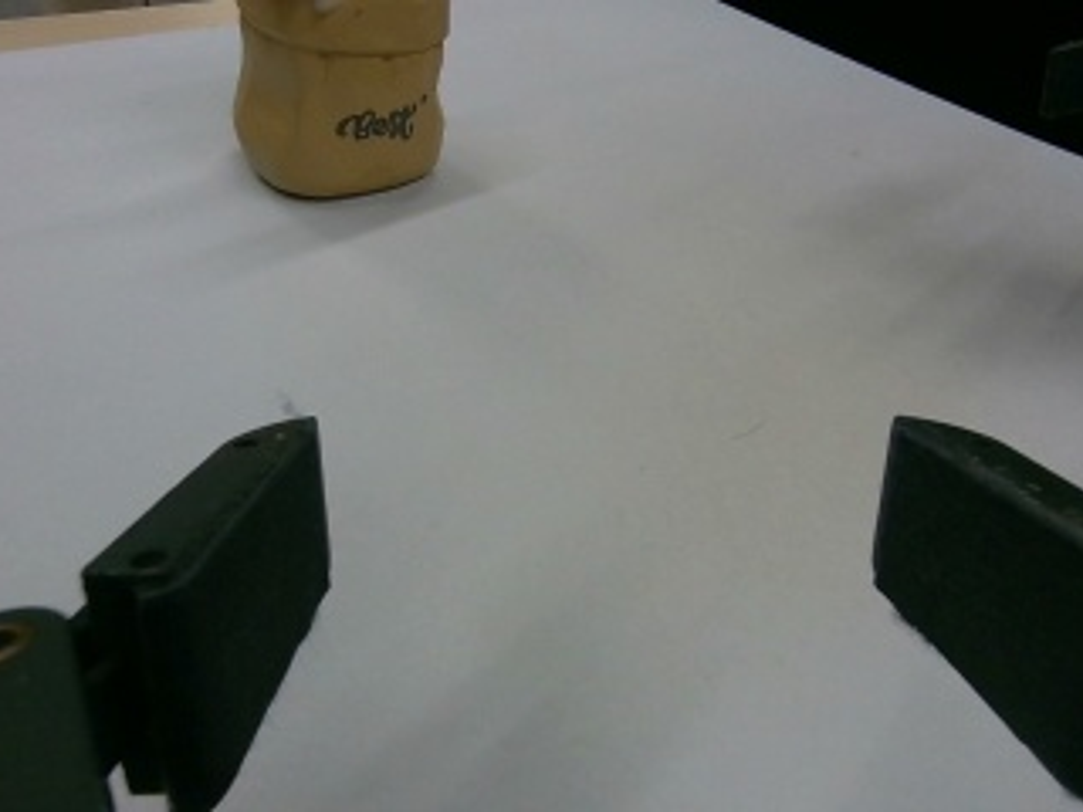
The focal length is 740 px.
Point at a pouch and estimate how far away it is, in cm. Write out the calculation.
Position in the image: (340, 103)
Edge pixels: (235, 99), (438, 99)
Span in pixels = 438 − 235 = 203 px
True span ≈ 7.8 cm
Distance from the camera = focal length × true span / span in pixels = 740 × 7.8 / 203 = 28.4 cm
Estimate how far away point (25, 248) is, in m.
0.248
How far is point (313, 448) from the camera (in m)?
0.090
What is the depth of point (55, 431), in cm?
19.8
